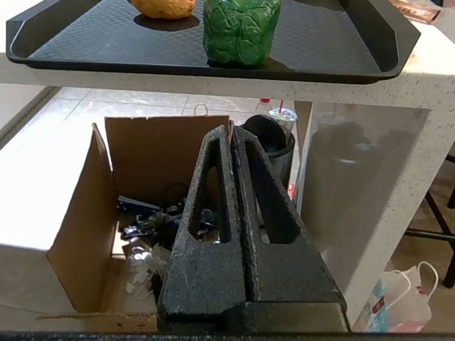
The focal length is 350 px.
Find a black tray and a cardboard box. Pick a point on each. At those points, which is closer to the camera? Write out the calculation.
Black tray: pixel (345, 41), depth ≈ 43.6 cm
Cardboard box: pixel (154, 144), depth ≈ 116.2 cm
Compare the depths: 43.6 < 116.2
Closer to the camera: black tray
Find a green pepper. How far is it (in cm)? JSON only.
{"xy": [240, 4], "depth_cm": 32.9}
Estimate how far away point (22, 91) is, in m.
1.925
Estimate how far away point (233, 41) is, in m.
0.344
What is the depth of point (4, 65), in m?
0.409
